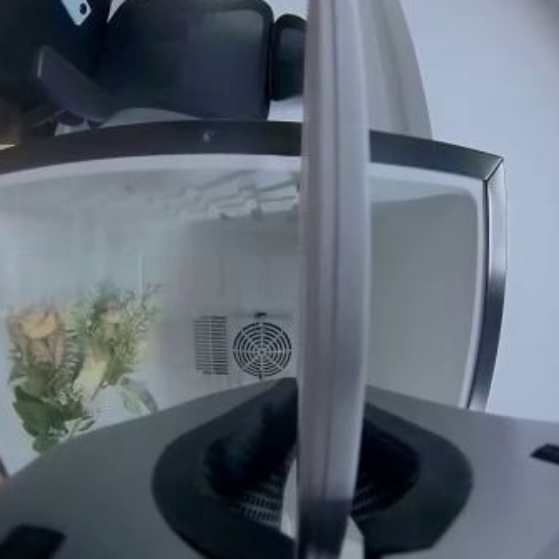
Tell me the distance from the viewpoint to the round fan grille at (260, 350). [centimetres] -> 32.7 centimetres
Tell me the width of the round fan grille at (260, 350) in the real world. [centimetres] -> 7.7 centimetres
